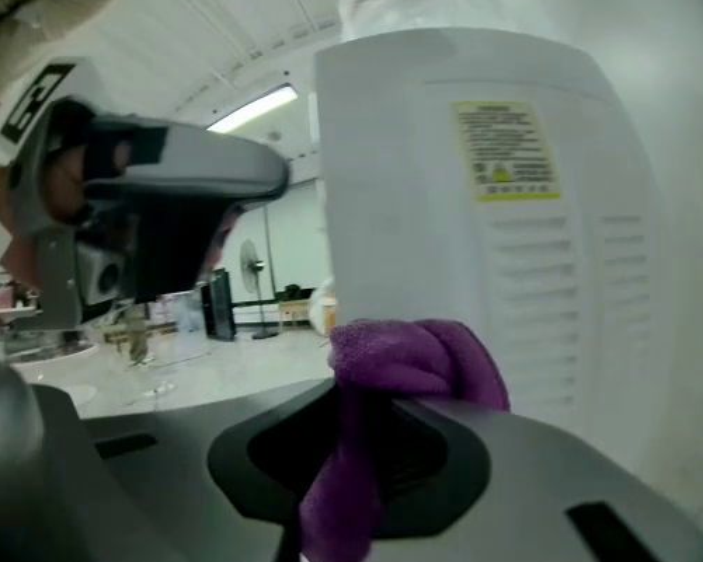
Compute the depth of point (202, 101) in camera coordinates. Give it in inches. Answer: Close to 61.0 inches.
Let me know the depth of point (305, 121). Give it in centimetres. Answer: The camera is 233.6 centimetres from point (305, 121).
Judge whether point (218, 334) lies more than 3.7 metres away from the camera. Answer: no
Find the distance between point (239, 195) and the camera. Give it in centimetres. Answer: Roughly 9.7 centimetres.
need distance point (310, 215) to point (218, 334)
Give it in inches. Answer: Around 88.9 inches, point to point.
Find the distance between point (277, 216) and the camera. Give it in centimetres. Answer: Close to 351.4 centimetres.
